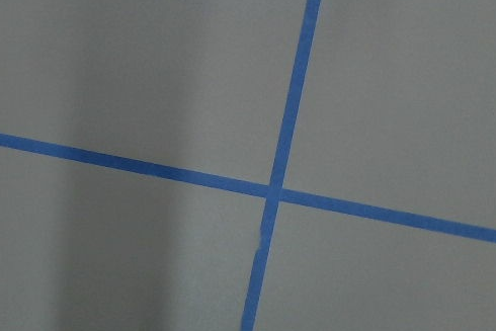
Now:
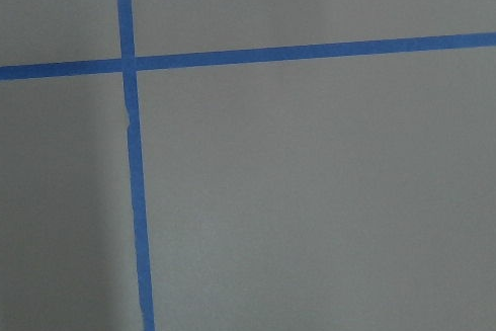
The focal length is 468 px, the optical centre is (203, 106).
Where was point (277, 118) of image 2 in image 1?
[402, 282]
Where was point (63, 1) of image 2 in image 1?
[229, 119]
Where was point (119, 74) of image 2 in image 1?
[262, 199]
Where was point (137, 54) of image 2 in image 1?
[284, 186]
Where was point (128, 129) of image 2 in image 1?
[256, 252]
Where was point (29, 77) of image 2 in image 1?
[179, 180]
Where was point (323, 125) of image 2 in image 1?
[444, 300]
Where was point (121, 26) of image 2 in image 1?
[277, 156]
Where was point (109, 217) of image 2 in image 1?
[216, 327]
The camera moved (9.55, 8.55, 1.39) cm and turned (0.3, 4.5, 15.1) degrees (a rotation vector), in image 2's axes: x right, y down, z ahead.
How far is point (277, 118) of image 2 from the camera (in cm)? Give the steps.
In image 1: (402, 282)
Lens distortion: small
Without the rotation = (402, 282) rotated by (-0.3, -4.5, -15.1) degrees = (398, 228)
Shift in x = 398 − 277 = 121 px
Pixels from centre = 398 − 203 = 195 px
Depth = (focal length × move right − pixels from centre × move ahead) ÷ shift = (468 × 9.55 − 195 × 1.39) ÷ 121 = (4469.4 − 271.05) ÷ 121 = 4198.35 ÷ 121 = 34.7 cm
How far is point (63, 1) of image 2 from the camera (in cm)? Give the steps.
In image 1: (229, 119)
Lens distortion: small
Without the rotation = (229, 119) rotated by (-0.3, -4.5, -15.1) degrees = (195, 119)
Shift in x = 195 − 63 = 132 px
Pixels from centre = 195 − 203 = -8 px
Depth = (focal length × move right − pixels from centre × move ahead) ÷ shift = (468 × 9.55 − (-8) × 1.39) ÷ 132 = (4469.4 − (-11.12)) ÷ 132 = 4480.52 ÷ 132 = 33.9 cm
